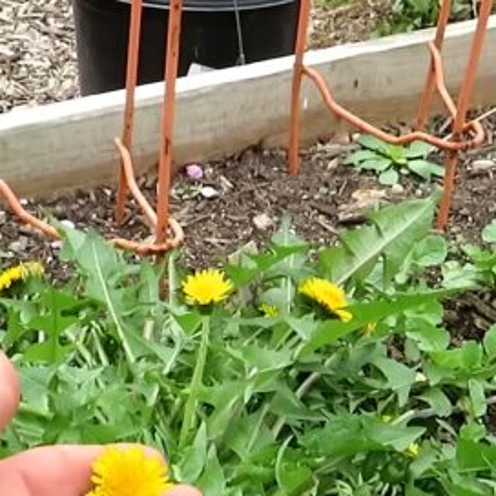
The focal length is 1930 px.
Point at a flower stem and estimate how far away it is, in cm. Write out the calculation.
Position in the image: (196, 385)
Opposite edges: (183, 445), (210, 316)
Size in pixels = √((210 − 183)² + (445 − 316)²) = 132 px
Physical size ≈ 6.5 cm
Distance = focal length × physical size / size in pixels = 1930 × 6.5 / 132 = 95.0 cm
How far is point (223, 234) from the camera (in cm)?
125.3
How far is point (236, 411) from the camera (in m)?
0.963
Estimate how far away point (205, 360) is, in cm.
98.7
